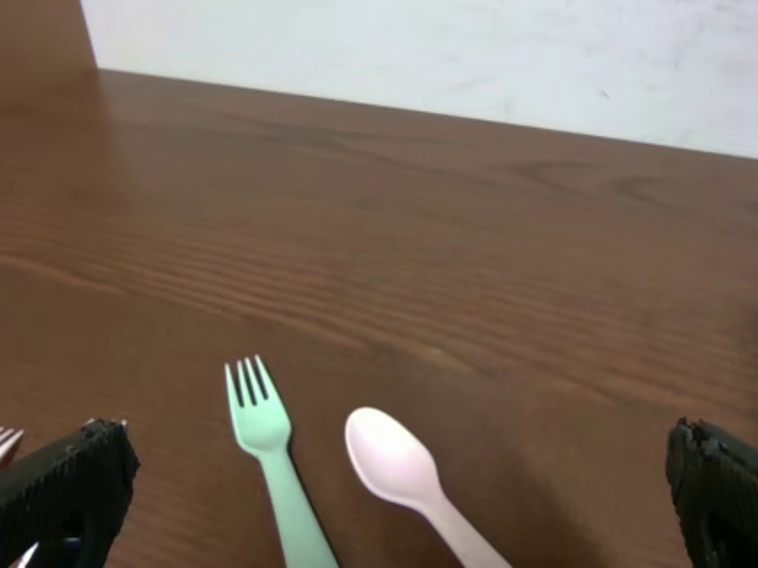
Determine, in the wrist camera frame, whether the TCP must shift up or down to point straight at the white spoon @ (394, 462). Down.
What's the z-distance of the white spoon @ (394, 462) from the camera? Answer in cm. Approximately 26.2 cm.
